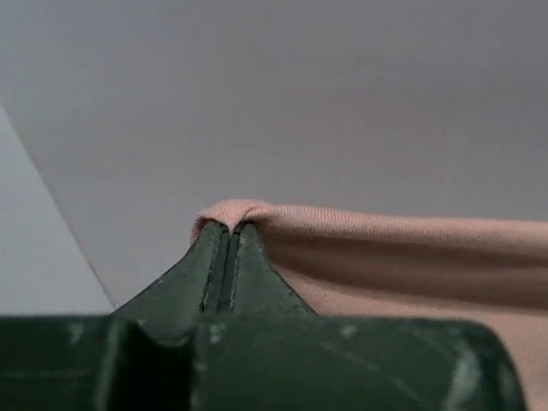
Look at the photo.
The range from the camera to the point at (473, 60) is 39.0 cm.
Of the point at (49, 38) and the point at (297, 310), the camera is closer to the point at (297, 310).
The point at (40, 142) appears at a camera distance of 41.5 cm.
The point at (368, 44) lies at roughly 37.3 cm from the camera.
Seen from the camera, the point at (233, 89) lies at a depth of 39.4 cm.
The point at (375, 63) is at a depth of 38.6 cm.
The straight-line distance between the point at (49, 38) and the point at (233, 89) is 13.9 cm.
